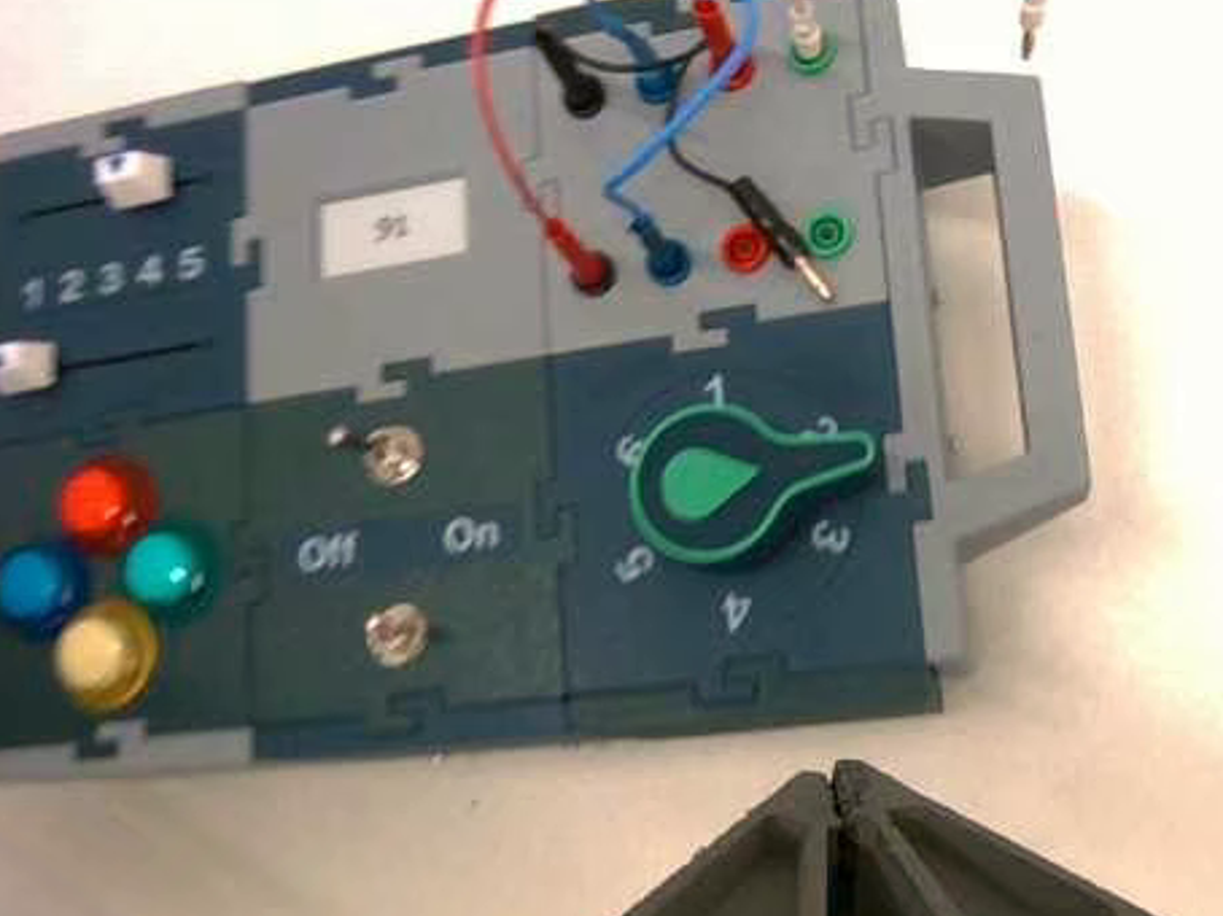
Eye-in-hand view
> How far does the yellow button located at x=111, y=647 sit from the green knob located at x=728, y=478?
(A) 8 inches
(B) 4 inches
(A) 8 inches
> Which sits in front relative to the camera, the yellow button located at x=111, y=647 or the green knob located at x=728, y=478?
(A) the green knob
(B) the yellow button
(A) the green knob
